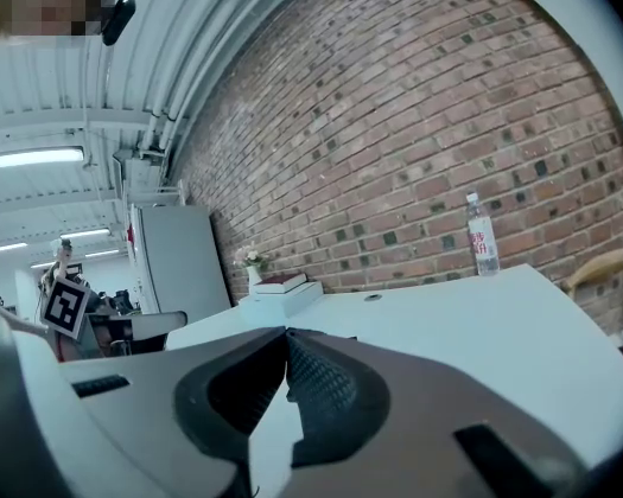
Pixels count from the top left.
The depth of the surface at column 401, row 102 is 474 millimeters.
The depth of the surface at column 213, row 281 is 1174 millimeters.
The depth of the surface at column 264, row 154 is 873 millimeters.
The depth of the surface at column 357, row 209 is 655 millimeters.
